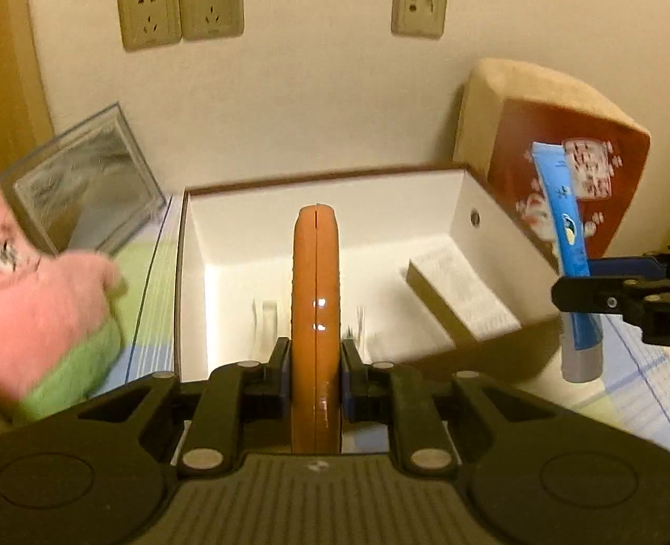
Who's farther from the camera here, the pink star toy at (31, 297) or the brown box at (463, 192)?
brown box

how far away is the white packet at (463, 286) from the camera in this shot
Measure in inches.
16.4

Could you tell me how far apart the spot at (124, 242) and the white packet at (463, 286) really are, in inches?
17.5

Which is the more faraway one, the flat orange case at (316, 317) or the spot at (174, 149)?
spot at (174, 149)

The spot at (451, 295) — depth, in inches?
16.0

